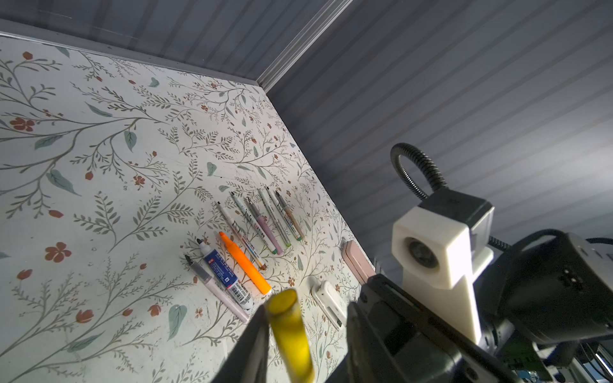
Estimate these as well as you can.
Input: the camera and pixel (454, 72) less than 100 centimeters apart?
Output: yes
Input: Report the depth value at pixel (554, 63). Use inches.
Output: I'd say 20.0 inches.
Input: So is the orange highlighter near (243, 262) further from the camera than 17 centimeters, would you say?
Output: yes
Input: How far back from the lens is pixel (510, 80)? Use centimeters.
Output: It's about 54.4 centimeters away.
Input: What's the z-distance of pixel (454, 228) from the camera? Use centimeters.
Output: The camera is 10.1 centimeters from pixel (454, 228).
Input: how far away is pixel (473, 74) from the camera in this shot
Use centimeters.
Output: It's 56.6 centimeters away.
